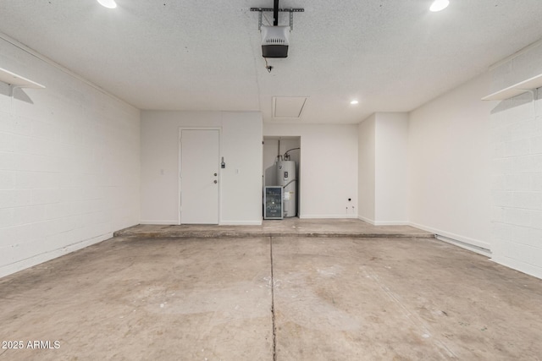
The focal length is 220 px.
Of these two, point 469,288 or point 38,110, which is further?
point 38,110

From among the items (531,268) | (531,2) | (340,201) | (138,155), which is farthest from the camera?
(340,201)

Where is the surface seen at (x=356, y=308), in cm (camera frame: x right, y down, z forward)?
(69, 103, 176)

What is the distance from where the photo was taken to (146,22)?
6.73 feet

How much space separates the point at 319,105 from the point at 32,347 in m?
4.51

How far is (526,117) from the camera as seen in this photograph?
8.14 ft

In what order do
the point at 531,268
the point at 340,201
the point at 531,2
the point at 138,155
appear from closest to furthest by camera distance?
the point at 531,2 → the point at 531,268 → the point at 138,155 → the point at 340,201

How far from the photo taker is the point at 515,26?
2082 mm

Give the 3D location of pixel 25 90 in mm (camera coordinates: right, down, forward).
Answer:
(-2815, -1031, 2496)

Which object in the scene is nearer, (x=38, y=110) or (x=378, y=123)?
(x=38, y=110)

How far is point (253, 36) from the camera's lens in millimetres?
2252

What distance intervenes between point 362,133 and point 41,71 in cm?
569

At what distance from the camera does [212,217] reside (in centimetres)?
464

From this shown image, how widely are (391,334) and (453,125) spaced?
3.48 meters

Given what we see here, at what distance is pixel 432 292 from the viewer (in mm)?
2014

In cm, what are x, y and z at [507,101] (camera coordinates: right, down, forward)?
(291, -97, 267)

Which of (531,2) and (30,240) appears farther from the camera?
(30,240)

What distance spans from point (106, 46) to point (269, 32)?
6.19 ft

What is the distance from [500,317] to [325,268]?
1420 mm

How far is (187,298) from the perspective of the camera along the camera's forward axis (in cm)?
190

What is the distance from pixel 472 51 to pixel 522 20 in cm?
45

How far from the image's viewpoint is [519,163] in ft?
8.32

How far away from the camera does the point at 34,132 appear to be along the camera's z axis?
2584 mm
